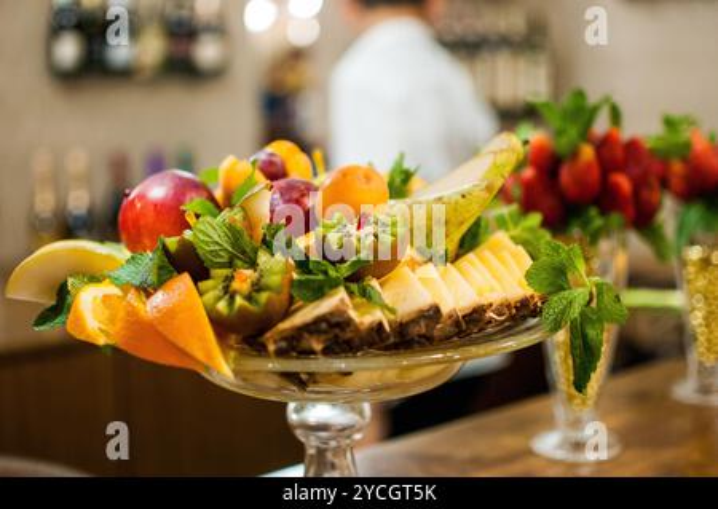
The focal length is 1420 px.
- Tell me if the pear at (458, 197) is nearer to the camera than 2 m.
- yes
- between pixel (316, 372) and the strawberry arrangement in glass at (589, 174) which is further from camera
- the strawberry arrangement in glass at (589, 174)
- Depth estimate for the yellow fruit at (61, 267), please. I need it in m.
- about 1.09 m
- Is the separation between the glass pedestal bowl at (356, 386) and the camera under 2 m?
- yes
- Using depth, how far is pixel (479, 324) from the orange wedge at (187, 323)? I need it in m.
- about 0.22 m
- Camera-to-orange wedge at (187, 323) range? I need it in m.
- about 0.96 m
